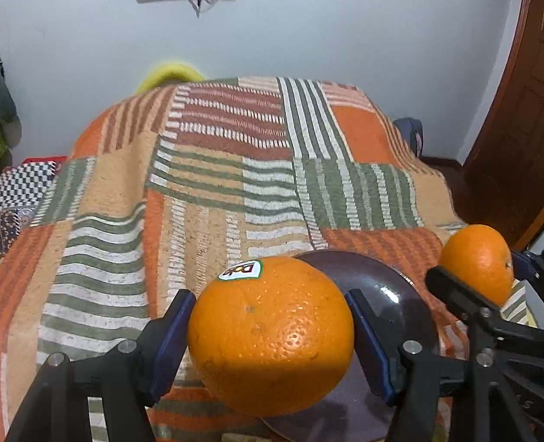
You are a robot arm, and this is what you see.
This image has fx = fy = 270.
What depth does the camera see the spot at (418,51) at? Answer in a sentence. The estimated depth of the spot at (418,51) from the camera is 1085mm.
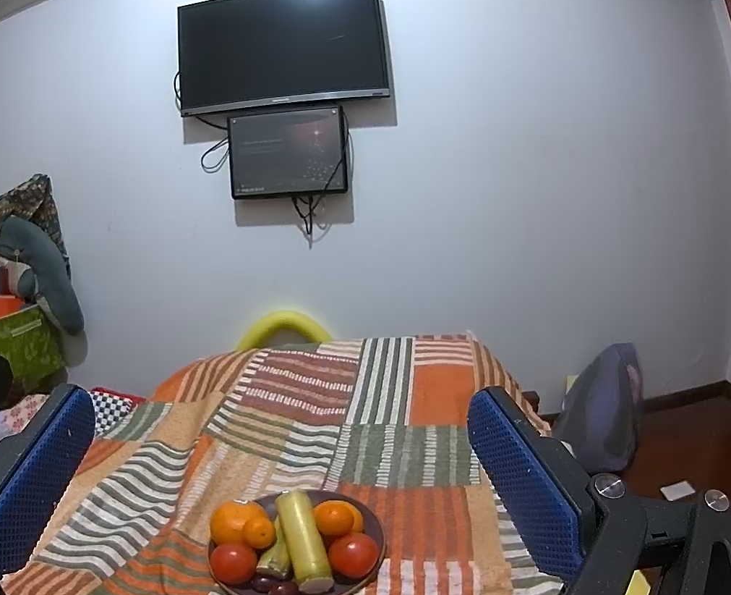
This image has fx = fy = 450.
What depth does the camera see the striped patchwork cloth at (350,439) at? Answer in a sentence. The estimated depth of the striped patchwork cloth at (350,439) from the camera is 664mm.
